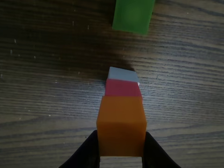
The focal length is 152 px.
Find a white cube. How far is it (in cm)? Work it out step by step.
Position in the image: (123, 74)
Endpoints: (108, 72), (137, 77)
Apparent size = sqrt((137 - 108)**2 + (77 - 72)**2) = 29 px
True size ~ 2.6 cm
Depth = focal length * true size / apparent size = 152 * 2.6 / 29 = 13.6 cm
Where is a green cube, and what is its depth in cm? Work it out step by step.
Position in the image: (133, 16)
Endpoints: (114, 11), (150, 17)
Apparent size = sqrt((150 - 114)**2 + (17 - 11)**2) = 36 px
True size ~ 2.5 cm
Depth = focal length * true size / apparent size = 152 * 2.5 / 36 = 10.6 cm
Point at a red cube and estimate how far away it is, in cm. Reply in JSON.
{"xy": [123, 88], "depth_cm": 11.6}
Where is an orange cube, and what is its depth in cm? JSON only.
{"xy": [121, 118], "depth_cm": 8.1}
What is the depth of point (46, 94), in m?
0.153
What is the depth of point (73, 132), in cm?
17.4
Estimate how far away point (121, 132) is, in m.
0.080
